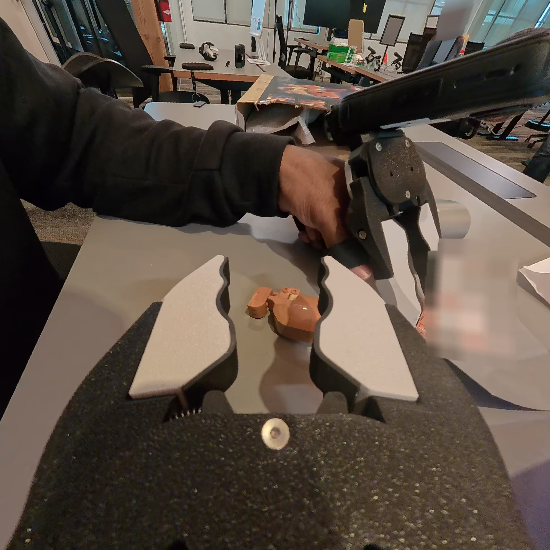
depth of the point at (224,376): 7.2cm.
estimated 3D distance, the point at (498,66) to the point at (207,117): 58.5cm.
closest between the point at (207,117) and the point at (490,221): The point at (490,221).
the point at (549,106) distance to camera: 408.5cm.
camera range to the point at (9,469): 12.6cm.
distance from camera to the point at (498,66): 10.5cm.
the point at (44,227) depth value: 145.6cm.
